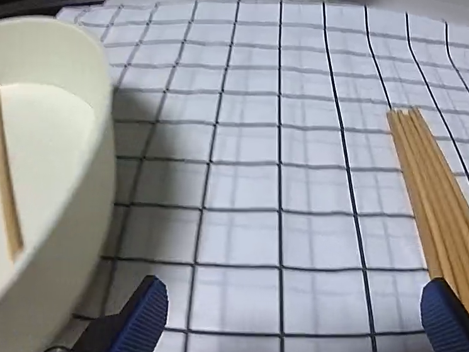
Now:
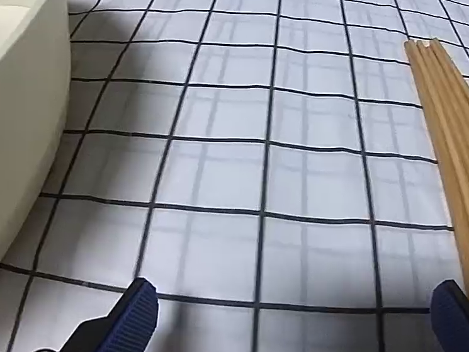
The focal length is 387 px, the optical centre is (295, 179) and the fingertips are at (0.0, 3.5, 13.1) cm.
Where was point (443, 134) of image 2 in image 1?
[419, 192]
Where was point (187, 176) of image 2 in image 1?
[219, 240]
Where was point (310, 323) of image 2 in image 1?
[322, 347]
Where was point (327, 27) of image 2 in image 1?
[321, 103]
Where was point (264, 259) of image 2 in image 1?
[285, 302]
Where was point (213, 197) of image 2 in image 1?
[241, 256]
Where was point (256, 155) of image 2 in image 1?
[272, 221]
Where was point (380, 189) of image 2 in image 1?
[369, 243]
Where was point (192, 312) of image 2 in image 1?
[234, 343]
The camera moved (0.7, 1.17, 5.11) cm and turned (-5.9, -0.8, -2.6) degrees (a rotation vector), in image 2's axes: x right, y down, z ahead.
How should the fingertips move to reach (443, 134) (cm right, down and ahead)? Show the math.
In image 1: (419, 192)
Lens distortion: too large to triangulate
Depth ~ 19.3 cm
Right of the camera ~ 7.8 cm
Down from the camera ~ -2.4 cm
Offset = (right, down, depth) - fingertips = (7.8, -2.4, 19.3) - (0.0, 3.5, 13.1) = (7.8, -5.9, 6.2) cm
Between the fingers? no
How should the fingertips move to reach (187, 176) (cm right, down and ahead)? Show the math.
In image 1: (219, 240)
Lens distortion: small
Without the rotation = (219, 240) rotated by (5.9, 0.8, 2.6) degrees = (224, 196)
Parallax in x = 224 - 187 = 37 px
Pixels from centre = 224 - 295 = -71 px
Depth = (focal length * move right - pixels from centre * move ahead) / parallax = (387 * 0.7 - (-71) * 5.11) / 37 = (270.9 - (-362.81)) / 37 = 633.71 / 37 = 17.1 cm
Right of the camera = (x - centre x) * depth / focal length = (187 - 295) * 17.1 / 387 = -4.8 cm
Down from the camera = (y - centre y) * depth / focal length = (176 - 179) * 17.1 / 387 = -0.1 cm
Offset = (right, down, depth) - fingertips = (-4.8, -0.1, 17.1) - (0.0, 3.5, 13.1) = (-4.8, -3.6, 4.0) cm
Between the fingers? no
